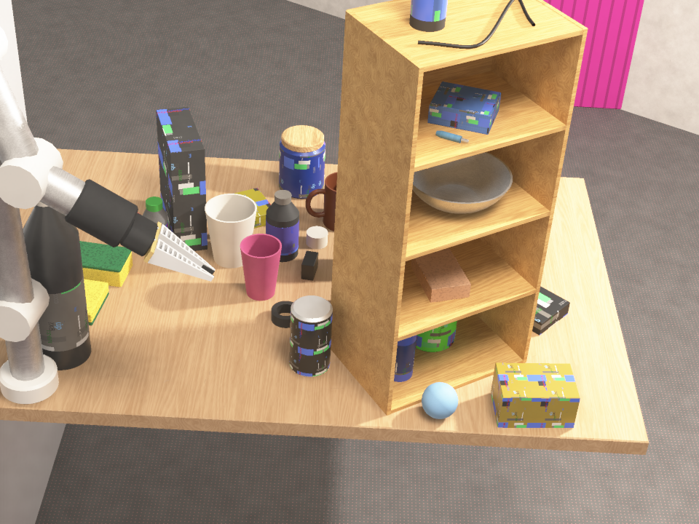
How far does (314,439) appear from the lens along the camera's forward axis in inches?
114.00

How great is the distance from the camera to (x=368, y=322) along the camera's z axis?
1804mm

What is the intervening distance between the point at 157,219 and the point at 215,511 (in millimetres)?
885

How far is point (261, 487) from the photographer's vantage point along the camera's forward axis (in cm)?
276.1

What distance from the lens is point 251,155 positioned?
155.13 inches

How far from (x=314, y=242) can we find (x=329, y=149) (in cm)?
185.7

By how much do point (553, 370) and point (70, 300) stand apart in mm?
756

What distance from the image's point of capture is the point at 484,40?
60.62 inches

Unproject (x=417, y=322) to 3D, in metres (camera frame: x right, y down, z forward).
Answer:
(0.103, 0.091, 1.778)

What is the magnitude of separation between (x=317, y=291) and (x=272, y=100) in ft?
7.443

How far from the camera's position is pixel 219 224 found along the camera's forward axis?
2051 millimetres

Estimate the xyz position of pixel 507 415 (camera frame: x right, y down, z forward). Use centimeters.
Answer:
(24.3, 23.5, 181.0)

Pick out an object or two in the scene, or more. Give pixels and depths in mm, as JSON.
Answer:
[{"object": "box", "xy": [182, 175], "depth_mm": 2053}]

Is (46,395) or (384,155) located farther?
(46,395)

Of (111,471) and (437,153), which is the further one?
(111,471)

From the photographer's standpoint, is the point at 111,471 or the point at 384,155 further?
the point at 111,471

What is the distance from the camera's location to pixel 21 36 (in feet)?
14.957

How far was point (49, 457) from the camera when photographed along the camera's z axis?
107.90 inches
